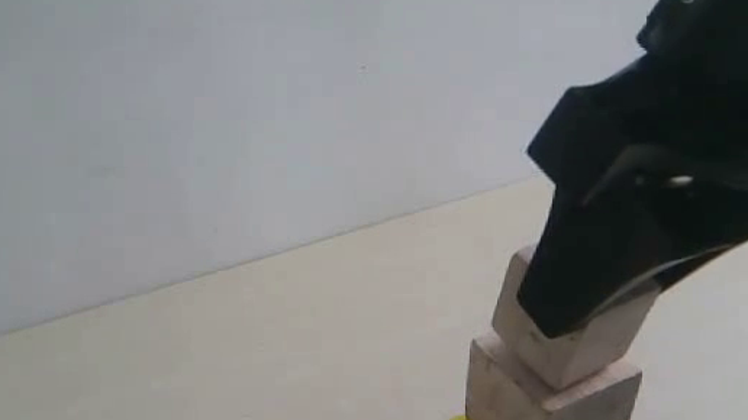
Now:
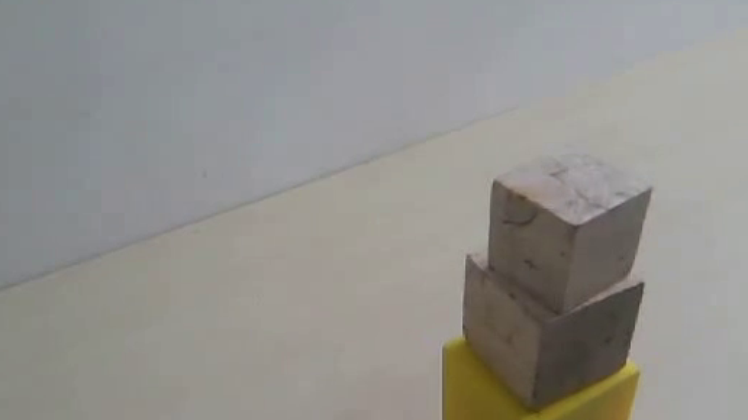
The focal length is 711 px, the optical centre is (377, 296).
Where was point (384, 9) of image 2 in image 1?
[394, 85]
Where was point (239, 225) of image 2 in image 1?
[242, 282]
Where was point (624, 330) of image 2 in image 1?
[622, 419]
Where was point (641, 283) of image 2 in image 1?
[639, 372]
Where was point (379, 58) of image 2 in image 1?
[386, 130]
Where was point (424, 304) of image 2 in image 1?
[420, 372]
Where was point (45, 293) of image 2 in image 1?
[45, 341]
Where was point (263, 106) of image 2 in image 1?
[272, 170]
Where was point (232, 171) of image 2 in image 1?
[238, 230]
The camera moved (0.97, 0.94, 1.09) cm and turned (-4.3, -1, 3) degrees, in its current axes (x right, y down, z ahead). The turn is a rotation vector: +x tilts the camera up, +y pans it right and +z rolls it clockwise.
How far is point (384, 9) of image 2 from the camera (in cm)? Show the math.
In image 1: (394, 85)
Lens distortion: small
Without the rotation = (394, 85) rotated by (4.3, 1, -3) degrees = (394, 24)
Shift in y = 24 − 9 = 15 px
Pixels from centre = 24 − 296 = -272 px
Depth = (focal length × move down − pixels from centre × move ahead) / shift = (711 × 0.94 − (-272) × 1.09) / 15 = (668.34 − (-296.48)) / 15 = 964.82 / 15 = 64.3 cm
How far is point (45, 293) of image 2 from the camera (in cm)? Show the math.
In image 1: (45, 341)
Lens distortion: small
Without the rotation = (45, 341) rotated by (4.3, 1, -3) degrees = (62, 304)
Shift in x = 62 − 45 = 17 px
Pixels from centre = 62 − 377 = -315 px
Depth = (focal length × move right − pixels from centre × move ahead) / shift = (711 × 0.97 − (-315) × 1.09) / 17 = (689.67 − (-343.35)) / 17 = 1033.02 / 17 = 60.8 cm
